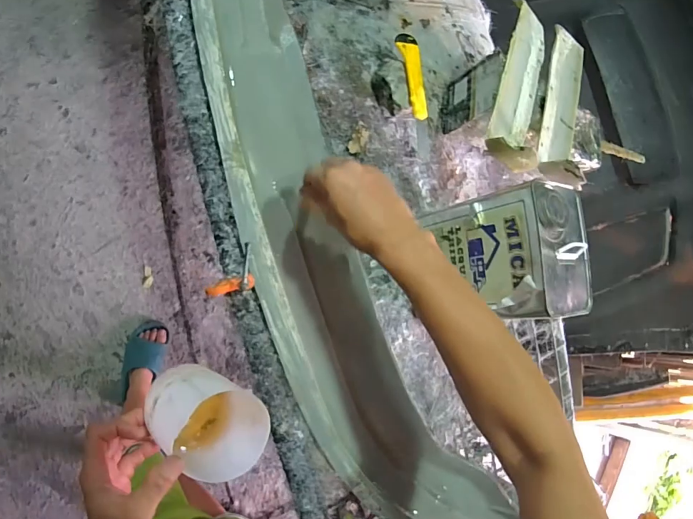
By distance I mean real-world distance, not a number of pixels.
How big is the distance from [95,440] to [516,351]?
0.342 m

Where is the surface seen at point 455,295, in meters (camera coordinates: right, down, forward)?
(0.092, 0.029, 0.360)

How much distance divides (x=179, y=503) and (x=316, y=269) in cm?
47.5

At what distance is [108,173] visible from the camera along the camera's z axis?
1158 millimetres

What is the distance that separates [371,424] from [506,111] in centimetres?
46.8

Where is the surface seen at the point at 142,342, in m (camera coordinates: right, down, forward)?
(-0.583, 0.231, 1.143)

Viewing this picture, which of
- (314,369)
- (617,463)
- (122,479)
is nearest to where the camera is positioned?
(122,479)

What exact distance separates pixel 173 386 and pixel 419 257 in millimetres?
232

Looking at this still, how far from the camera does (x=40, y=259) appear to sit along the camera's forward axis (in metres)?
1.052

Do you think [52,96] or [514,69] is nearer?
[514,69]

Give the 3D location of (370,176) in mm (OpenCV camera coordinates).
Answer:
(22, -76, 398)

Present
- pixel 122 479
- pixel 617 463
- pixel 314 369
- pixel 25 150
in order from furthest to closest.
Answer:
pixel 617 463
pixel 25 150
pixel 314 369
pixel 122 479

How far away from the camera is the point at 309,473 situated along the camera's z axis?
1.771 feet

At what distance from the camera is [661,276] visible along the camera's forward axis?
1.221m

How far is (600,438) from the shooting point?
7.500 feet

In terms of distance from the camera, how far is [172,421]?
28.8 cm

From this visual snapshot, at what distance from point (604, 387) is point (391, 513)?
4.556 ft

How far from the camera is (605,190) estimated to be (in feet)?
4.392

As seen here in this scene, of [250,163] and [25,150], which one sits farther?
[25,150]

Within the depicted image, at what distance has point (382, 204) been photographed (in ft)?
1.290

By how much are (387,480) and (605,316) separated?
47.06 inches

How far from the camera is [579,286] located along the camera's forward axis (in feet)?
1.568

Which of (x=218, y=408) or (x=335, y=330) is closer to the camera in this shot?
(x=218, y=408)
